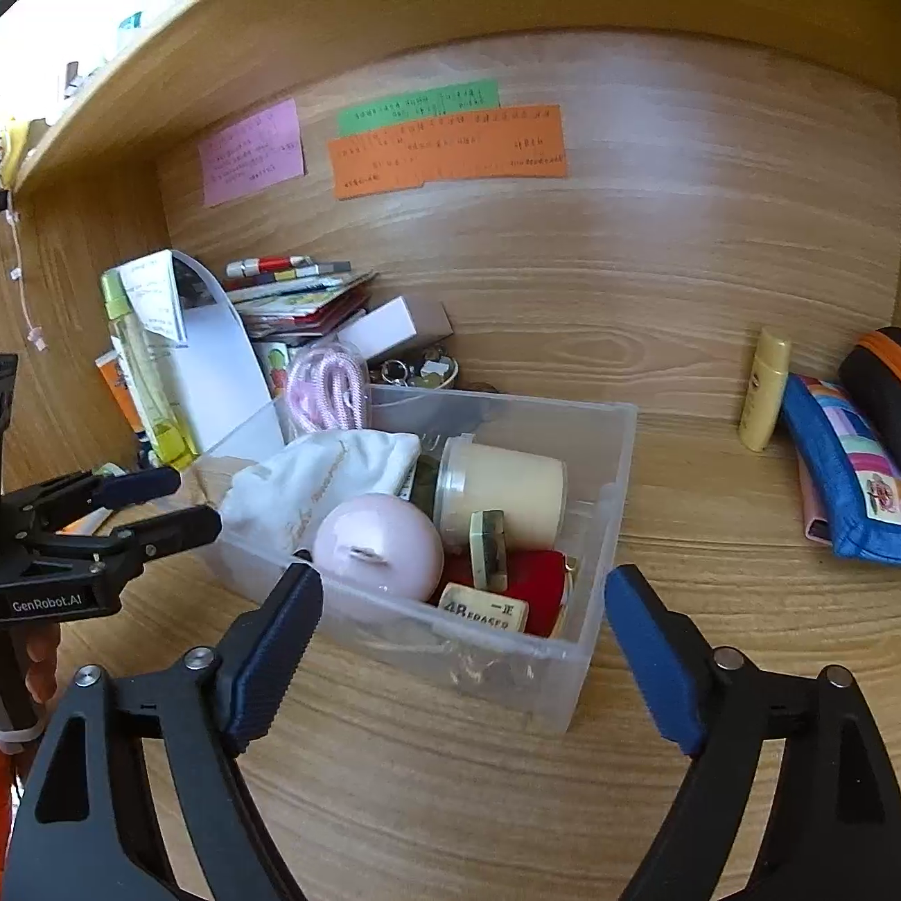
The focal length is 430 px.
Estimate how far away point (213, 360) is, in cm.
32.3
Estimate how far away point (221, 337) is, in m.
0.302
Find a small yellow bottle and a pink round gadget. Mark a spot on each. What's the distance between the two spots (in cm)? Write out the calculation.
Small yellow bottle: pixel (773, 351), depth ~ 25.2 cm
Pink round gadget: pixel (377, 543), depth ~ 18.0 cm
Gap in the image plane ~ 29.6 cm
Depth gap = 25.2 - 18.0 = 7.2 cm
Distance = sqrt(gap in the image plane**2 + depth gap**2) = sqrt(29.6**2 + 7.2**2) = 30.5 cm
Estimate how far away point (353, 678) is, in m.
0.196
